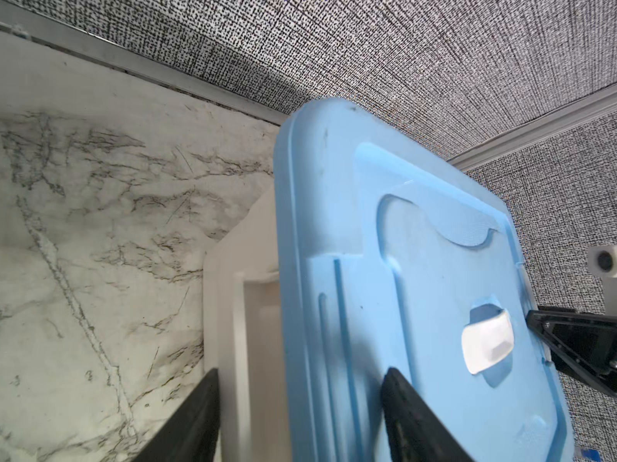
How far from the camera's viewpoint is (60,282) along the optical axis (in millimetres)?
170

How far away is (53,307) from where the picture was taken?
165mm

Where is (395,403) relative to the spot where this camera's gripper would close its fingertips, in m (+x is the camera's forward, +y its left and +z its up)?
(-0.014, -0.030, 0.003)

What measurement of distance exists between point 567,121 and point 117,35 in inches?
30.97

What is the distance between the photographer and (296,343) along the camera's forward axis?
8.3cm

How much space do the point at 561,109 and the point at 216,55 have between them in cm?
68.2

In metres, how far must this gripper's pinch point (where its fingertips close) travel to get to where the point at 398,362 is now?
0.04

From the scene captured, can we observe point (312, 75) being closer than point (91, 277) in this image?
No

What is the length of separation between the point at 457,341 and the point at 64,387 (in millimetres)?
244

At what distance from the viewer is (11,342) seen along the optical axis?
14.9cm

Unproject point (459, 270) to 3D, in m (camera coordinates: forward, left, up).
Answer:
(0.173, -0.099, -0.025)

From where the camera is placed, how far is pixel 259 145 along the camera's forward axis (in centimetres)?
32.0

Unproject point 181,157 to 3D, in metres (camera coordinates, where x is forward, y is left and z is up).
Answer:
(0.250, 0.124, 0.067)

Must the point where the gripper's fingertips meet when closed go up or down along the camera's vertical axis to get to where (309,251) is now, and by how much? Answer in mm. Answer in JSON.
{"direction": "up", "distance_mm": 46}

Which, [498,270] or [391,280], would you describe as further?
[498,270]

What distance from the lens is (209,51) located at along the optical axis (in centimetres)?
28.7

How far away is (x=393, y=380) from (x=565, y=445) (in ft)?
0.93

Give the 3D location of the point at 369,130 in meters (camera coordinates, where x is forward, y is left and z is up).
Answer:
(0.124, -0.029, 0.044)

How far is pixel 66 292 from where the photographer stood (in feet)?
0.56

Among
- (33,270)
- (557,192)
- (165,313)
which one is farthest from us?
(557,192)

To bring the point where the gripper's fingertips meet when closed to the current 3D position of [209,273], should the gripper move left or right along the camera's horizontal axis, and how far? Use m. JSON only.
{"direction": "left", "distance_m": 0.082}

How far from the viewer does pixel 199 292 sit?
22.9 cm

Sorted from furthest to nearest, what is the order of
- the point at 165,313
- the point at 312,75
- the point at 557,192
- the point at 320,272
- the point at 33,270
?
the point at 557,192 > the point at 312,75 > the point at 165,313 > the point at 33,270 > the point at 320,272

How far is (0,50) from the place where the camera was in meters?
0.18

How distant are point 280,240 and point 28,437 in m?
0.20

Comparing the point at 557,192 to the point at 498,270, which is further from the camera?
the point at 557,192

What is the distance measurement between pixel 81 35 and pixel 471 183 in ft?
1.19
